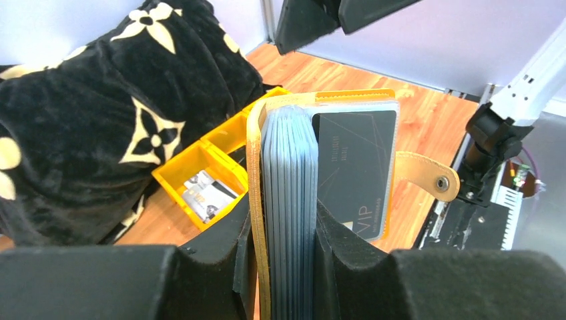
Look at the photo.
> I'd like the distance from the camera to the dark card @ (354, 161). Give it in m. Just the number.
0.160
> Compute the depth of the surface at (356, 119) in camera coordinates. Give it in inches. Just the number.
6.0
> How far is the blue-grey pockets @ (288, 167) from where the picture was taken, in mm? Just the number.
87
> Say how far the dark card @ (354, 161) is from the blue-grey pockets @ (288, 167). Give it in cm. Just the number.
8.1
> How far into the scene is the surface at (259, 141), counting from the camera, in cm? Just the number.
9.4
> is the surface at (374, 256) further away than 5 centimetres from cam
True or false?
True
